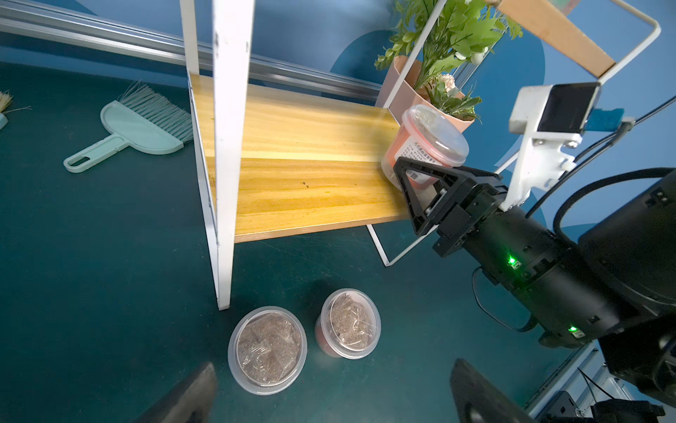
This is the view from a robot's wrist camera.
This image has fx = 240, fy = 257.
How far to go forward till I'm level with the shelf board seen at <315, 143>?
22.1 centimeters.
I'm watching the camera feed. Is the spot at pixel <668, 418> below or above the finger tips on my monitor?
Below.
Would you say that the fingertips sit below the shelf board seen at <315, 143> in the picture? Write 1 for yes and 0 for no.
1.
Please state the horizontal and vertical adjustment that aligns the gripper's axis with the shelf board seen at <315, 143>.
2.0 centimeters left, then 4.6 centimeters up.
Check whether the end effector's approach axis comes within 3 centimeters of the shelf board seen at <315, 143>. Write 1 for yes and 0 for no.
0
